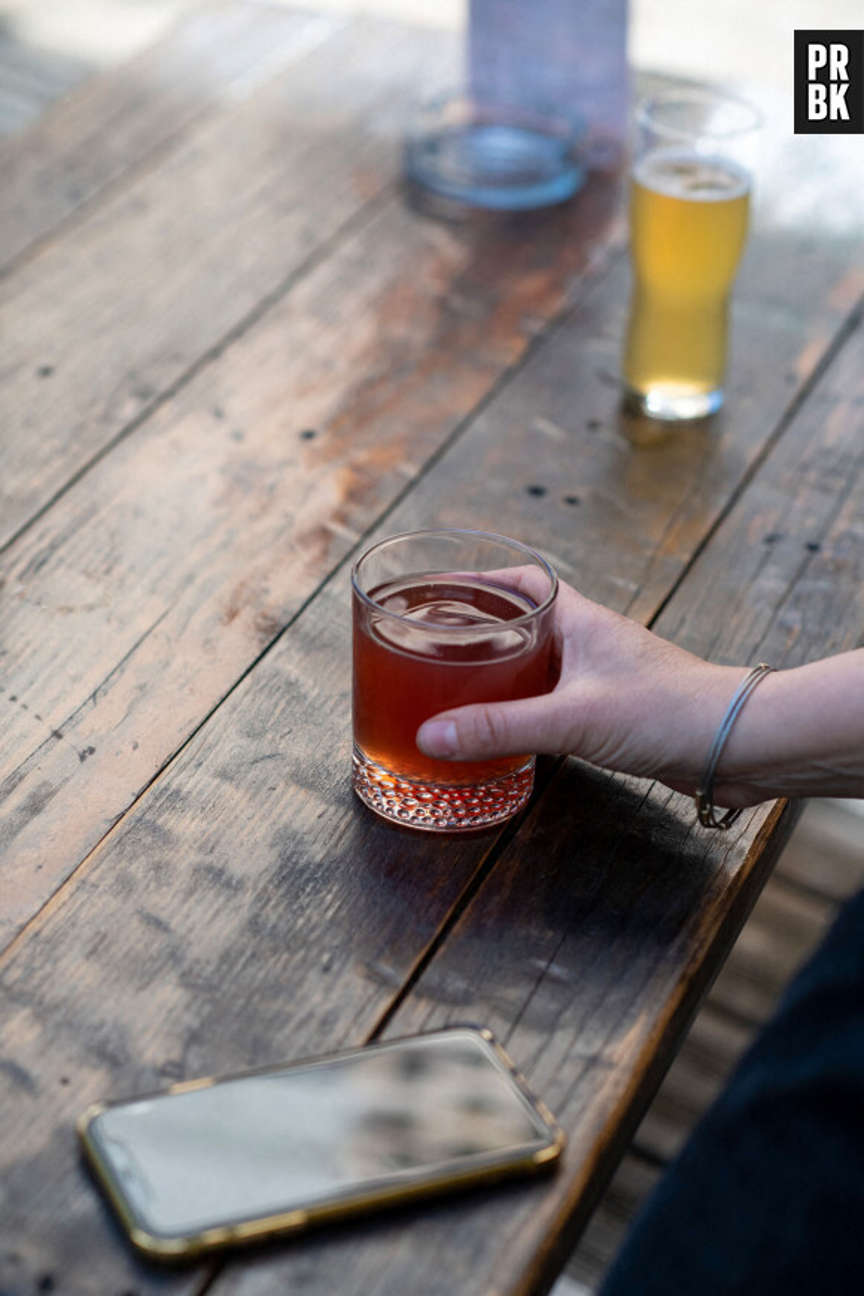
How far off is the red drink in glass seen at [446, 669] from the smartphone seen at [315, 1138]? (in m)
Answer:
Around 0.185 metres, point to point.
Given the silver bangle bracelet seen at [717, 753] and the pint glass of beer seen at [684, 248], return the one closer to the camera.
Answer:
That would be the silver bangle bracelet.
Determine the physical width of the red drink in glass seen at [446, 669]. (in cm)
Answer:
About 7.5 centimetres.
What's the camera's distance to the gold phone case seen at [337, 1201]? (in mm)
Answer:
I'd estimate 690 millimetres.
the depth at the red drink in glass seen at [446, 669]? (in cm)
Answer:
Around 80.3 centimetres.
